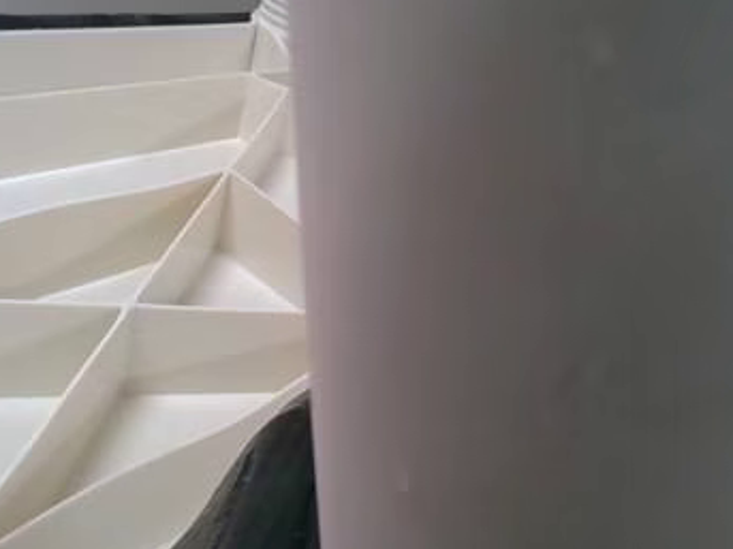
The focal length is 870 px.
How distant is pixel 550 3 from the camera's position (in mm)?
46

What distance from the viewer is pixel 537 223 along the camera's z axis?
5.0 centimetres

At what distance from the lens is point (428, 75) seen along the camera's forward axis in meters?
0.051

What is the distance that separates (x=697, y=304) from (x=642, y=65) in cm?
1.4

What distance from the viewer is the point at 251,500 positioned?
0.068 metres

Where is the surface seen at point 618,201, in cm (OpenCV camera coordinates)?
(1.4, -0.4, 4.8)

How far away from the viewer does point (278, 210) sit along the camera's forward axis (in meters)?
0.291

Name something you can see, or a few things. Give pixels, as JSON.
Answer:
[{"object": "ribs", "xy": [7, 340]}]

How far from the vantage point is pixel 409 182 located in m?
0.053

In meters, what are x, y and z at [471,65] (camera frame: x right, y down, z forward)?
(0.006, -0.012, 0.049)

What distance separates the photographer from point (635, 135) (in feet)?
0.154

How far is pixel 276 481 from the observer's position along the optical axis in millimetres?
70
